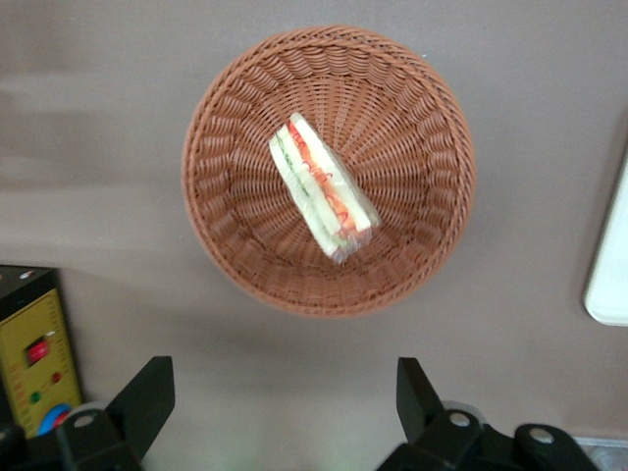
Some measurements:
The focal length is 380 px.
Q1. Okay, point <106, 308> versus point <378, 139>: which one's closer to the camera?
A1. point <378, 139>

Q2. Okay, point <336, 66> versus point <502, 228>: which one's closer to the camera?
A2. point <336, 66>

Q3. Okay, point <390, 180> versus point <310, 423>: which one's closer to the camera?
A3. point <390, 180>

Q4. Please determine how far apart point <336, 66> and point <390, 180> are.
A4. 12.9 cm

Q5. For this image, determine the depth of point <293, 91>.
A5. 39.3 cm

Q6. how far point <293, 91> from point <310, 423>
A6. 45.3 cm

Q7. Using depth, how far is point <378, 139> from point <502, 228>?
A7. 18.1 cm

